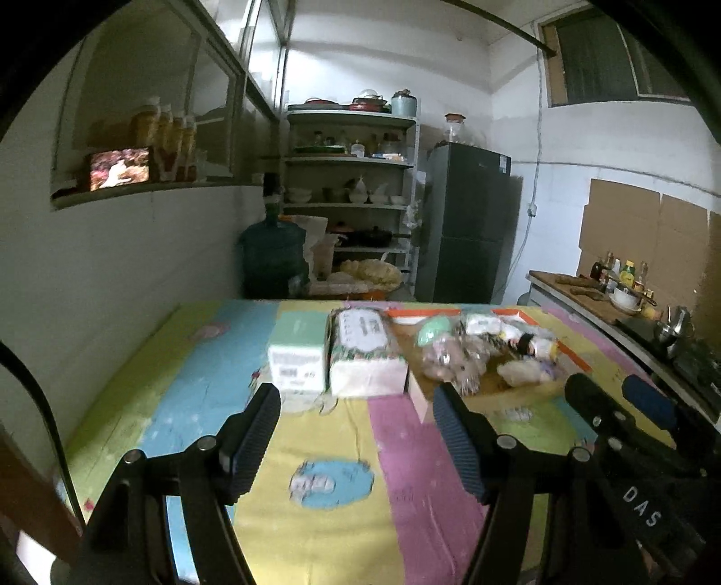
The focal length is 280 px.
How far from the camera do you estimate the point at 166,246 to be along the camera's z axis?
1.555 ft

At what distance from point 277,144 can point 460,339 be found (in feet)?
7.155

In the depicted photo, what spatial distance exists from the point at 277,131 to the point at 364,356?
2.227 m

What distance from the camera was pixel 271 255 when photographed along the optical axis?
3.400 ft

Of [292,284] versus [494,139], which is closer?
[292,284]

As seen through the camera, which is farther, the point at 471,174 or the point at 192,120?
the point at 471,174

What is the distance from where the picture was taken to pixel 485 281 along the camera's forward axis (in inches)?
85.19

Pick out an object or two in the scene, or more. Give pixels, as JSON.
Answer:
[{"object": "cup", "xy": [624, 297]}]

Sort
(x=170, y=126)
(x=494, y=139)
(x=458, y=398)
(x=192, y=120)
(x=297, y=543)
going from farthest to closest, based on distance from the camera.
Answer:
(x=494, y=139)
(x=192, y=120)
(x=170, y=126)
(x=297, y=543)
(x=458, y=398)

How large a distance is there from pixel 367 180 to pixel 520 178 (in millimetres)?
1307

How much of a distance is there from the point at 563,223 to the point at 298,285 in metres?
1.775

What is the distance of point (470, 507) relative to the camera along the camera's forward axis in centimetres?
18.1

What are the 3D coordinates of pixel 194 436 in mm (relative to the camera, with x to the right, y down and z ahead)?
(-173, 129, 235)

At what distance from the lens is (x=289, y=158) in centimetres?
171.3

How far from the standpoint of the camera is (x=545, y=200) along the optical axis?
5.218 ft

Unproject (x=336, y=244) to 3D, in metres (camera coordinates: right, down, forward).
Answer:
(-0.124, -0.406, 1.567)

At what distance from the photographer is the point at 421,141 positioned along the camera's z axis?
205.6 centimetres

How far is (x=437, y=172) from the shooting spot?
188.4 centimetres
